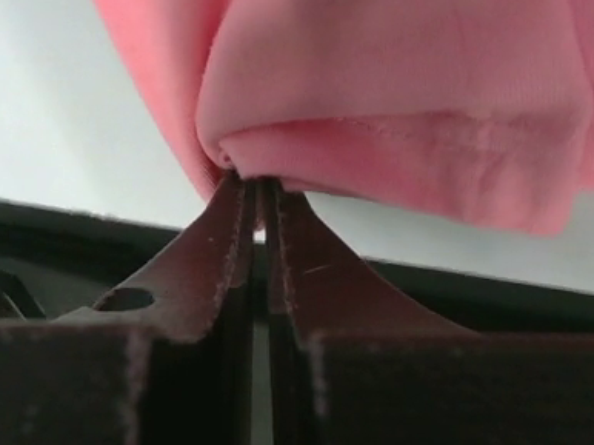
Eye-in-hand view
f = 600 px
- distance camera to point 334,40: 129 millimetres.
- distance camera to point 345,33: 127 millimetres.
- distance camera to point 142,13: 152 millimetres.
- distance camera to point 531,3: 103 millimetres.
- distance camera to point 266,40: 136 millimetres.
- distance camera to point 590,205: 134 millimetres.
